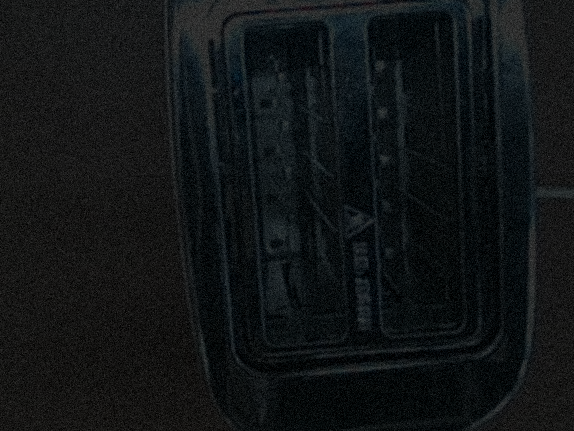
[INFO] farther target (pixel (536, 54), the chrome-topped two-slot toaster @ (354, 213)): pixel (536, 54)
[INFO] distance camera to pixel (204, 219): 0.360 meters
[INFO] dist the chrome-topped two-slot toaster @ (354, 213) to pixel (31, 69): 0.262 meters
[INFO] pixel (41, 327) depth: 0.545 meters
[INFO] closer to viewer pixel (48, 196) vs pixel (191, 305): pixel (191, 305)
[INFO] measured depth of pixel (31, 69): 0.516 meters
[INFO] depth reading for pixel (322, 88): 0.380 meters
